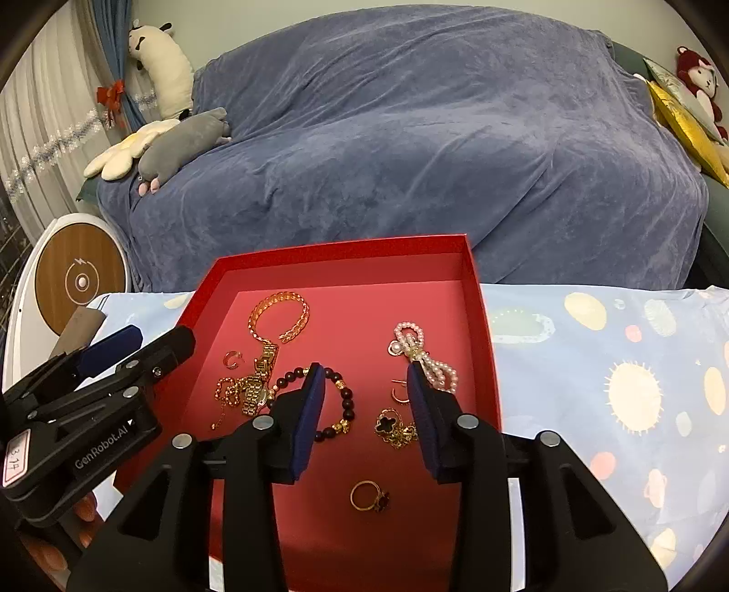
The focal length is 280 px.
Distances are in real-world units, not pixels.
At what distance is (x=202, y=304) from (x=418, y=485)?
0.765ft

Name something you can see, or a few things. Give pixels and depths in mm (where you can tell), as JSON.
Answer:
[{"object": "gold chain bracelet", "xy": [279, 314]}, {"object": "red tray", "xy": [474, 292], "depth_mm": 176}, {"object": "gold watch", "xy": [256, 380], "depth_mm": 199}, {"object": "pearl bracelet", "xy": [422, 353]}, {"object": "dark bead bracelet", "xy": [347, 401]}]

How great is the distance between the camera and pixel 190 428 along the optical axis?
0.182 metres

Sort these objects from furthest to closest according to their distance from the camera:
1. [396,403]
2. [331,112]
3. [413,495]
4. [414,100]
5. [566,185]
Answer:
[331,112] → [414,100] → [566,185] → [396,403] → [413,495]

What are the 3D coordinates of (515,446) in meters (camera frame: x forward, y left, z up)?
(0.069, -0.047, -0.047)

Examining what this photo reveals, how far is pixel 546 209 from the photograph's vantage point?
1.707 feet

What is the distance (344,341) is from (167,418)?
6.58 inches

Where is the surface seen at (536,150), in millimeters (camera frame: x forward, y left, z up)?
(483, -385, 327)

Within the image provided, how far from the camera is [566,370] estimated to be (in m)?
0.162

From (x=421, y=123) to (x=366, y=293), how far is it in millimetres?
566

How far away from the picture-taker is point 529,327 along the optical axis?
0.195 metres

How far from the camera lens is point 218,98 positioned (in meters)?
0.958

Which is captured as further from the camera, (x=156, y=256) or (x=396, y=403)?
(x=156, y=256)

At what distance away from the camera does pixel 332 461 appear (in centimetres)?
15.6

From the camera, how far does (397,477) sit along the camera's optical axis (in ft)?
0.465

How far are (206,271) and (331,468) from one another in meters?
0.868

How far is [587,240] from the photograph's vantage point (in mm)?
512

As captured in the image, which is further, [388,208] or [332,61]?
[332,61]
